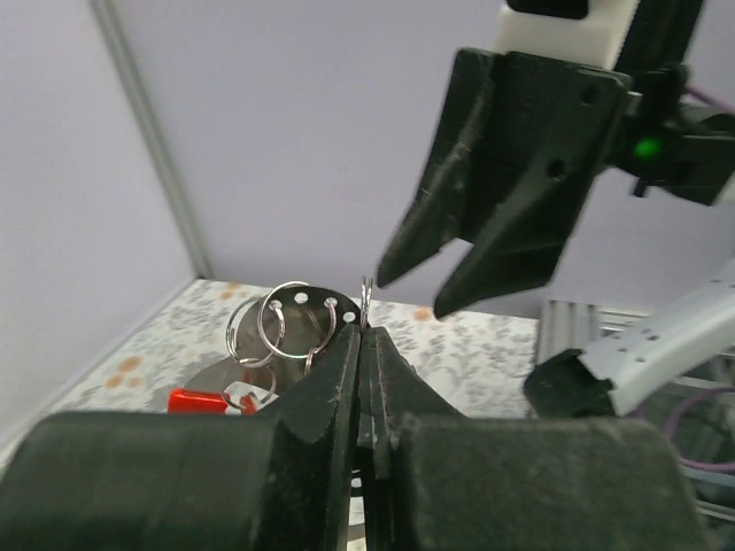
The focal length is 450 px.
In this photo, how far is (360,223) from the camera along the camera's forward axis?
0.82 meters

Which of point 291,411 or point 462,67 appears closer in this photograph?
point 291,411

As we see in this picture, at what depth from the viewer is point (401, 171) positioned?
2.410 feet

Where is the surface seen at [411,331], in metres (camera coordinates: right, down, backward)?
(0.070, 0.083, -0.753)

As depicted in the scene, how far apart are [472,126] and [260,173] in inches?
26.96

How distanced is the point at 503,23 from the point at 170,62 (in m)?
0.74

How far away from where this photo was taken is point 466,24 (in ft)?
1.92

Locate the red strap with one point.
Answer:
(194, 398)

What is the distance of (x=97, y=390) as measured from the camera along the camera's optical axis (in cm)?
72.5

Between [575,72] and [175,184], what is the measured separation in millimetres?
879

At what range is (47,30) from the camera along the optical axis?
673mm

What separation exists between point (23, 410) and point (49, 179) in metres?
0.37

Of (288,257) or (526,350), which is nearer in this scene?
(526,350)

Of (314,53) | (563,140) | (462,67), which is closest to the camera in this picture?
(563,140)

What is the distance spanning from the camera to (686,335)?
411 mm

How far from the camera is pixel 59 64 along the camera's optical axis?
0.69 m

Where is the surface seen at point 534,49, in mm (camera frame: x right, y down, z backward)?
(76, -108, -206)

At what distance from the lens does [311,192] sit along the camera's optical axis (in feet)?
2.68
